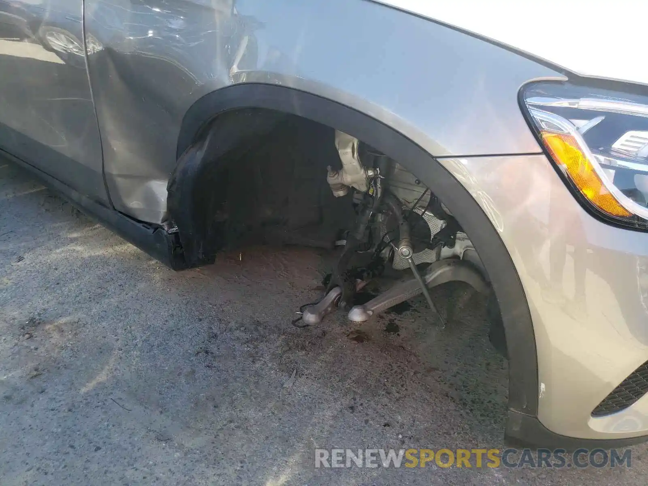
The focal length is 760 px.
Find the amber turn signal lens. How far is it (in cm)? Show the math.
Pixel: (582, 172)
Opposite edges: (546, 131), (626, 216)
Size in the image = √((626 - 546)² + (216 - 131)²) = 117 px
True size ≈ 17.6 cm
Distance = focal length · true size / size in the image = 760 · 17.6 / 117 = 114.3 cm
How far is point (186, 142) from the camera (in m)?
1.54
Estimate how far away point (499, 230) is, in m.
1.20
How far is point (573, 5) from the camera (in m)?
1.21
